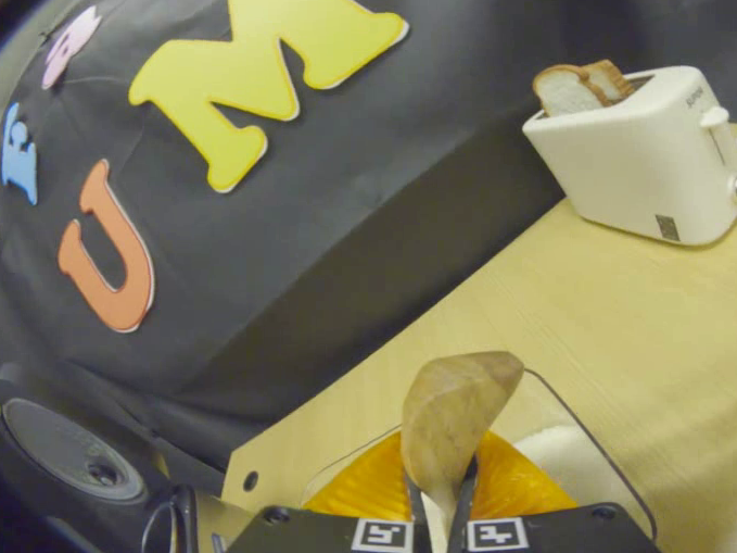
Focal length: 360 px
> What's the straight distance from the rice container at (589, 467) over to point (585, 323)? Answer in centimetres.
16.8
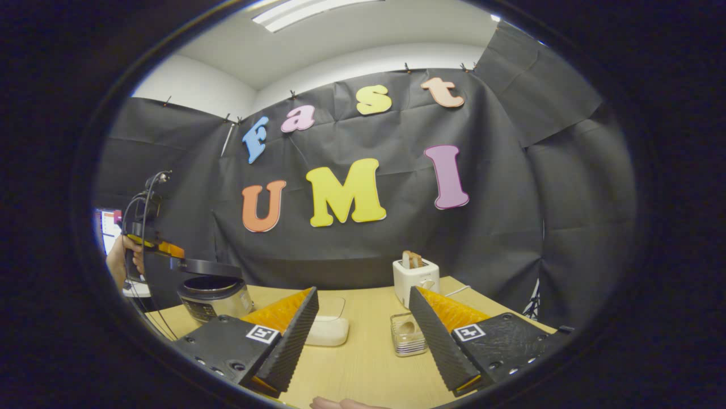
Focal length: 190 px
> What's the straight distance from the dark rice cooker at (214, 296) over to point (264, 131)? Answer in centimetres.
117.2
